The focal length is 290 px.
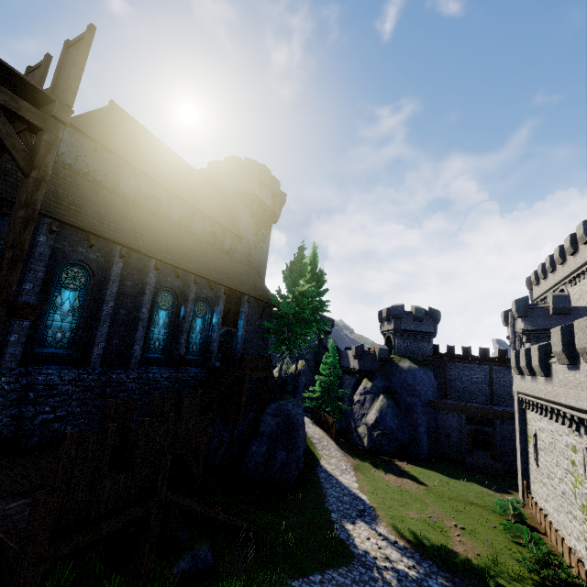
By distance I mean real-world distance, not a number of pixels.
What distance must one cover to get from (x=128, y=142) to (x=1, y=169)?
32.1ft

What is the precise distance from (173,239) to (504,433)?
36.3 m

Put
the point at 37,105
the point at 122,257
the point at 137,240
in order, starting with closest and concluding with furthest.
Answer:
the point at 37,105 < the point at 122,257 < the point at 137,240

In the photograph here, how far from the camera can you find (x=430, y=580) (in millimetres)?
13547

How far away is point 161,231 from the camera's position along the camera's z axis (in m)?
18.2

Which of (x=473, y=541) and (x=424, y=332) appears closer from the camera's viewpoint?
(x=473, y=541)

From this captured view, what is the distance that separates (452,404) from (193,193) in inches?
1349

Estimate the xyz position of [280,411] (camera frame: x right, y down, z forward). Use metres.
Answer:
(-0.96, 8.49, 21.14)

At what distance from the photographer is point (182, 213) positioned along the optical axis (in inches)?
871

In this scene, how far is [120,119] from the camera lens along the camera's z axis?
66.1 feet

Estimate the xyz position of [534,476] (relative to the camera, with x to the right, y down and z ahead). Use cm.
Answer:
(1771, 1346, 2159)

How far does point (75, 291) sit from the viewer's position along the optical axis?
43.0 feet

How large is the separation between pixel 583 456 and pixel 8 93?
23952 mm

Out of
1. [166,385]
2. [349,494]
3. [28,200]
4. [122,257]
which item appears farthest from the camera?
[349,494]

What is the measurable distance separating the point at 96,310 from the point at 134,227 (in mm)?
4897

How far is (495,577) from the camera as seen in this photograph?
559 inches

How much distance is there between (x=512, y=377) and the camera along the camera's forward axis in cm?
3659

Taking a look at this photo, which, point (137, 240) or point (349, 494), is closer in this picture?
point (137, 240)

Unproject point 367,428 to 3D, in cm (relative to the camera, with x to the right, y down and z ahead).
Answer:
(840, 1540, 3341)

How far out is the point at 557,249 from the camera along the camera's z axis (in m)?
31.6

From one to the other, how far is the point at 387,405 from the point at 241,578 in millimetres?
26335

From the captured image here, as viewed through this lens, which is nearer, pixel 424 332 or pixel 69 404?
pixel 69 404

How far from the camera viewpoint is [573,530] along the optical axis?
15328mm
